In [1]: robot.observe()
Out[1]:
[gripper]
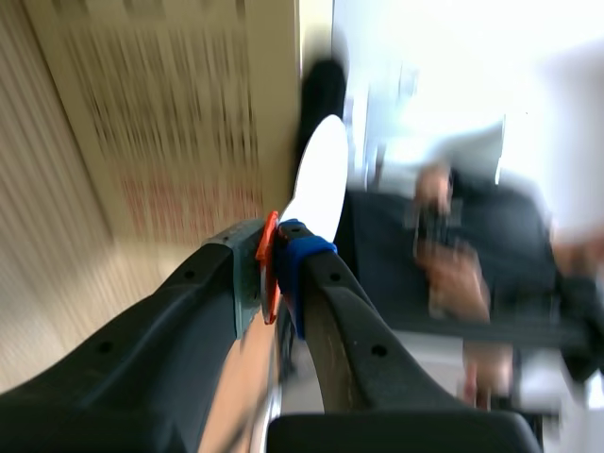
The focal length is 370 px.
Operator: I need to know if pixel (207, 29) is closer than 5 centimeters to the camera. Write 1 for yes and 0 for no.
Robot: 0
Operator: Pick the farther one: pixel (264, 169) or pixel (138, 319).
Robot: Pixel (264, 169).
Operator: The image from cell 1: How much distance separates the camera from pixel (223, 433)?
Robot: 41.6 centimeters.
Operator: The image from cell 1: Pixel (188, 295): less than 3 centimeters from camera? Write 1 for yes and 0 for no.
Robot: 0
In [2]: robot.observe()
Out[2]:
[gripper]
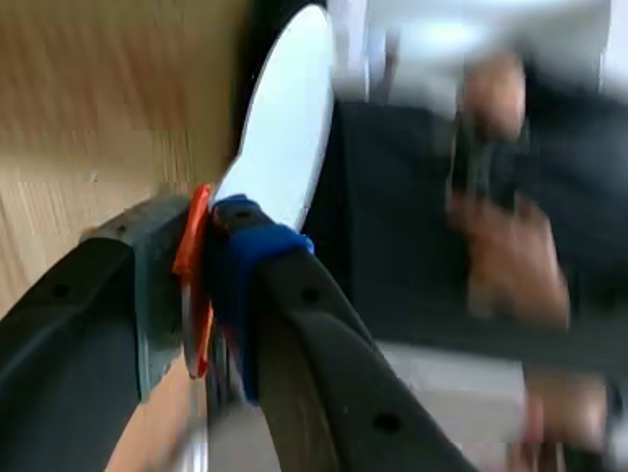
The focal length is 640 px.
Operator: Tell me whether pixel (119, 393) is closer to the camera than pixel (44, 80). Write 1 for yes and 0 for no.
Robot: 1
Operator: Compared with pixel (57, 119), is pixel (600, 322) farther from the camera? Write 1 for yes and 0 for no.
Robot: 1
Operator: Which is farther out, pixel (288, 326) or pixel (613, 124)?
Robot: Pixel (613, 124).
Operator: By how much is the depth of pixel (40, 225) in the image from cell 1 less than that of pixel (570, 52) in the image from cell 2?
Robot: 256.9 centimeters.
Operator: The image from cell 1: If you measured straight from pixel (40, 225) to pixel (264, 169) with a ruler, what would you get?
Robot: 9.4 centimeters.
